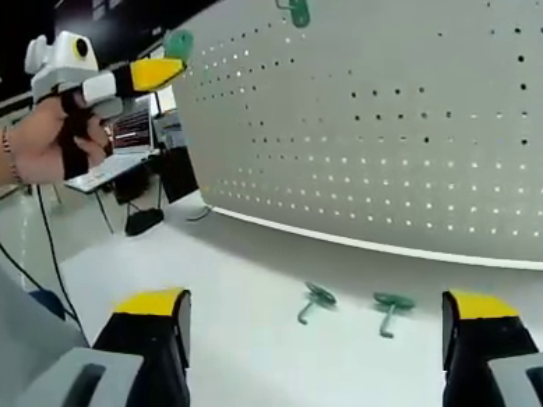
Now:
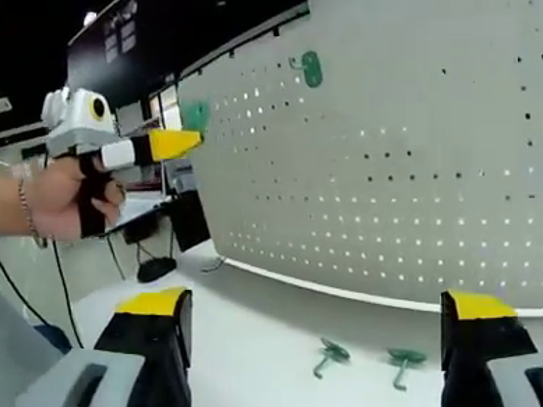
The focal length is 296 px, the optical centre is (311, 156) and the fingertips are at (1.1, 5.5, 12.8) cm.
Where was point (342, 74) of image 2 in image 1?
[331, 16]
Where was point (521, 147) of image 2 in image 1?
[514, 91]
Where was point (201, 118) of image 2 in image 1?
[183, 45]
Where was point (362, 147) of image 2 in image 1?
[349, 85]
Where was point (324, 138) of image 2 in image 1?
[311, 79]
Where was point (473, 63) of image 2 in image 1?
[466, 6]
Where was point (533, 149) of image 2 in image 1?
[527, 95]
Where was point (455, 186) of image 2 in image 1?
[446, 126]
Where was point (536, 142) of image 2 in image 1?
[530, 88]
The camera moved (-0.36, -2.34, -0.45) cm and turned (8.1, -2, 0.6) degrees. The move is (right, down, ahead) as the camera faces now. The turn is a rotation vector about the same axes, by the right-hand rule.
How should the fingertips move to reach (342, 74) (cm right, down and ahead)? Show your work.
Same point in image 1: (331, 16)
Lens distortion: too large to triangulate
Depth ~ 32.9 cm
Right of the camera ~ 3.5 cm
Down from the camera ~ -9.4 cm
Offset = (right, down, depth) - fingertips = (3.5, -9.4, 32.9) - (1.1, 5.5, 12.8) = (2.4, -14.9, 20.1) cm
Between the fingers? no
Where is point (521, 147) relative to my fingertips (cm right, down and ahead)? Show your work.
Same point in image 1: (514, 91)
Lens distortion: too large to triangulate
Depth ~ 23.0 cm
Right of the camera ~ 19.9 cm
Down from the camera ~ -0.9 cm
Offset = (right, down, depth) - fingertips = (19.9, -0.9, 23.0) - (1.1, 5.5, 12.8) = (18.8, -6.4, 10.2) cm
Between the fingers? no
